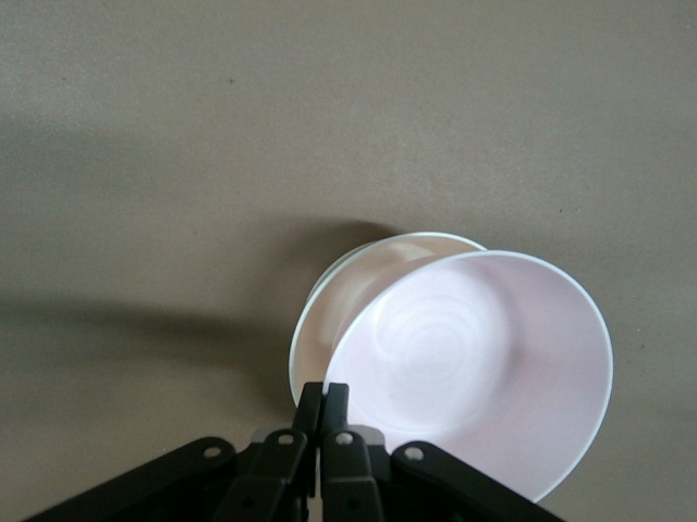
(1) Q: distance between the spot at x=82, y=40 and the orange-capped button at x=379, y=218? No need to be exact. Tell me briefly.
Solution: The camera can't see the orange-capped button from here.
(2) Find a pink bowl and give the pixel.
Solution: x=479, y=359
(3) Is there a white bowl in view?
Solution: yes
